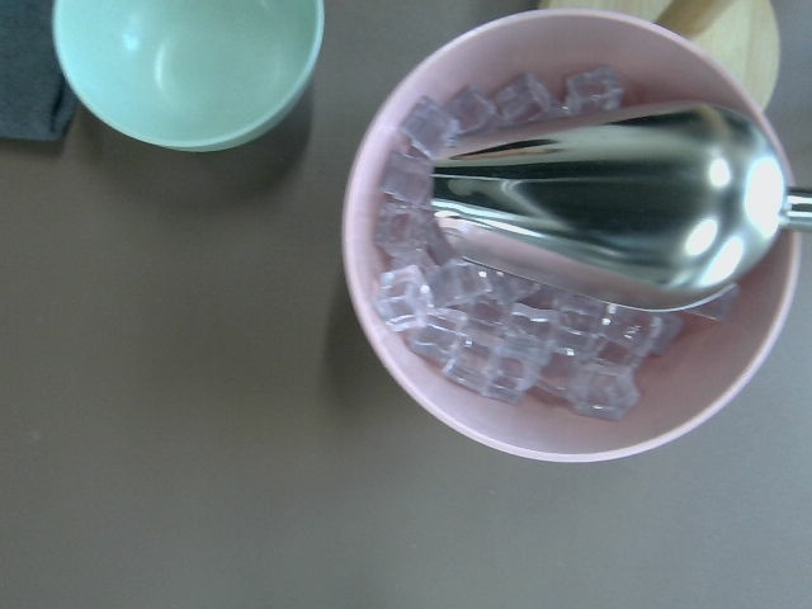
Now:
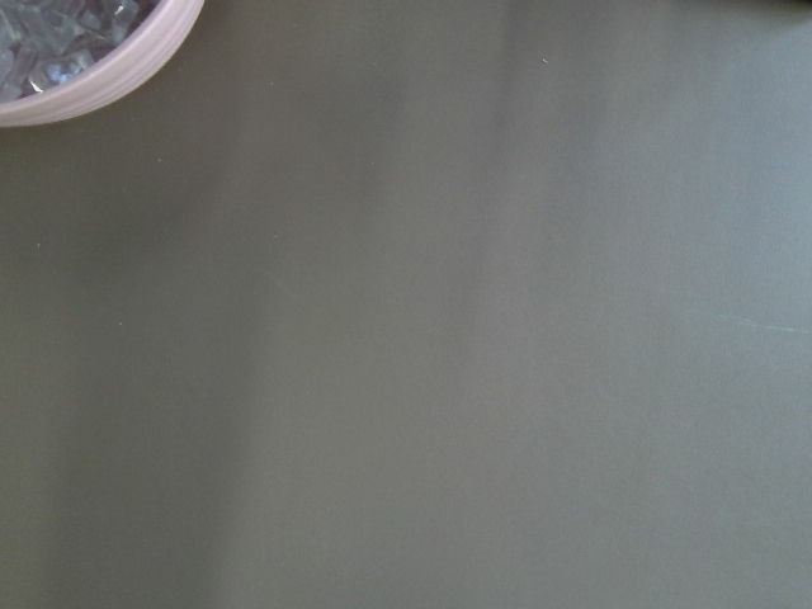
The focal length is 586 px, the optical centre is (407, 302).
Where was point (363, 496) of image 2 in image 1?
out of view
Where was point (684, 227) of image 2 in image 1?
out of view
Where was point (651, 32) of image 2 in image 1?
out of view
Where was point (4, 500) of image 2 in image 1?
out of view
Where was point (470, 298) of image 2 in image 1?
out of view
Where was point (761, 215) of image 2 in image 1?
out of view
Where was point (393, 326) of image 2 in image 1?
out of view
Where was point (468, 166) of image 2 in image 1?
out of view
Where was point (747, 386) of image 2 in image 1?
out of view
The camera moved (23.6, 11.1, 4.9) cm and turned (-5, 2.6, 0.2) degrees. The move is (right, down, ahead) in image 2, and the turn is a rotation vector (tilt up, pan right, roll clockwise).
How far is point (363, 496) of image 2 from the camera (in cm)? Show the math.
Match in image 1: out of view, so can't triangulate
Estimated depth ≈ 31.5 cm
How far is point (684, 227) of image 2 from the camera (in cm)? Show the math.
Match in image 1: out of view, so can't triangulate
Estimated depth ≈ 32.5 cm
